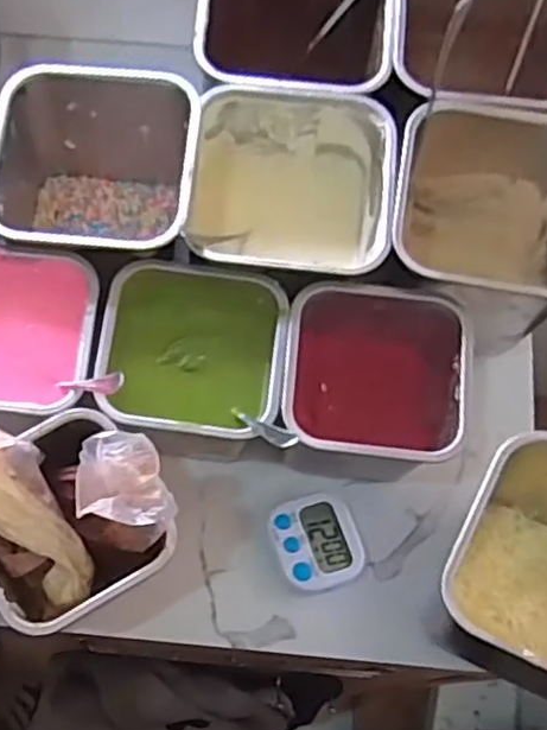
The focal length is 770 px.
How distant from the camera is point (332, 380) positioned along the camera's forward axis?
1.877 feet

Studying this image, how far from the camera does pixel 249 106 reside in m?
0.59

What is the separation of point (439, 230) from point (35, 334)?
1.135 ft

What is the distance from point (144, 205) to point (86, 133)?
69 millimetres

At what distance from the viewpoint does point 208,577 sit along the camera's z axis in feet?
1.76

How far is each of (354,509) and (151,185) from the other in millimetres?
311

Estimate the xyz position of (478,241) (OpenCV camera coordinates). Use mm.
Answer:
(154, -87, 674)

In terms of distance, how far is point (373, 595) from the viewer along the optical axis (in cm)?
54.4

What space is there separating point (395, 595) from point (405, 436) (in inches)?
4.45

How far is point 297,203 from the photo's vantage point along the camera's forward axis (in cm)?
64.0

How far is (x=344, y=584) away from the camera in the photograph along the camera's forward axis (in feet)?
1.75

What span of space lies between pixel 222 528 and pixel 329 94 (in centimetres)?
30.8

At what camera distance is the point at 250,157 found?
0.62 meters

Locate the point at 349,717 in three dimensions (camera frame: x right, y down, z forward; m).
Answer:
(0.132, 0.609, 1.267)

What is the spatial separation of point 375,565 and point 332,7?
0.43 metres

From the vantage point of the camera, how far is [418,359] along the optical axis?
0.57m

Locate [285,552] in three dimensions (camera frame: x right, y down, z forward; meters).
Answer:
(0.007, 0.134, 0.532)

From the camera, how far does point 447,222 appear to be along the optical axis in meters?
0.68
